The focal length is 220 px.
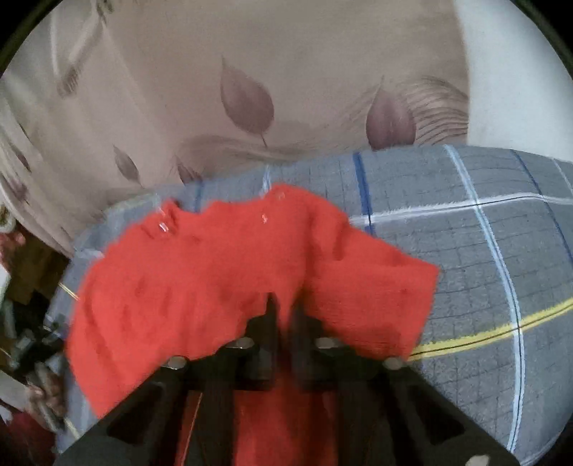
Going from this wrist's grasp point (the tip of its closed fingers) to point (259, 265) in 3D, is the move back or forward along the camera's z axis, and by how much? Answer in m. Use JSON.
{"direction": "forward", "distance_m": 0.034}

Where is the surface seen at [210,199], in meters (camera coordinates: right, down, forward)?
(-0.098, -0.056, 0.270)

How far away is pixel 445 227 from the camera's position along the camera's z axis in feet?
0.465

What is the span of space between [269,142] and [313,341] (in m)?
0.219

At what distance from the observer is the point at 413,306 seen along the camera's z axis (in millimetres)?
109

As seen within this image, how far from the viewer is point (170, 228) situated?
26.0 cm

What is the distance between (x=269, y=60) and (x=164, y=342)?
0.860 feet

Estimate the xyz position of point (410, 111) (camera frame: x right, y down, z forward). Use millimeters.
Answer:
(130, -136, 172)

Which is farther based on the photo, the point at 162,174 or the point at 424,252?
the point at 162,174

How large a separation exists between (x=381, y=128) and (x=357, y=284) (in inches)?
6.96

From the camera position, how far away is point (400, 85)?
15.0 cm

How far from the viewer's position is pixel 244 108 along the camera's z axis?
0.196m

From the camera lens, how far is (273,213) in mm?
188

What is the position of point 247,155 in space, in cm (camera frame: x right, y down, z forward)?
(-4.8, -10.8, 25.7)

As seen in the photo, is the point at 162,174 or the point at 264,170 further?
the point at 162,174

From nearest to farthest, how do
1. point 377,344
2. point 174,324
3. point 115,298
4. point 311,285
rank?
point 377,344 < point 311,285 < point 174,324 < point 115,298

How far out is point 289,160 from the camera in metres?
0.253

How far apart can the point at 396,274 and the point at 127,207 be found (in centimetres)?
46.7

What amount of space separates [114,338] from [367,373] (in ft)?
0.803

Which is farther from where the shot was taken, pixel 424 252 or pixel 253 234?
pixel 253 234

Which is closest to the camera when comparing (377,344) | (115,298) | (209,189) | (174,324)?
(377,344)

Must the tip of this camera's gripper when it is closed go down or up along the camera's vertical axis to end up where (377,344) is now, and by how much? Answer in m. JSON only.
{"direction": "down", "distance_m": 0.021}

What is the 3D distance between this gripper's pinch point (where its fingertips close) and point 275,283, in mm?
16

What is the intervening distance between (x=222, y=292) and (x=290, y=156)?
17.4 centimetres

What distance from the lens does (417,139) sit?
19.5cm

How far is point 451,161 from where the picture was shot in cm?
16.4

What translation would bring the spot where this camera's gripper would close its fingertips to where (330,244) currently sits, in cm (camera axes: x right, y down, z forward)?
(3.0, -3.5, 2.2)
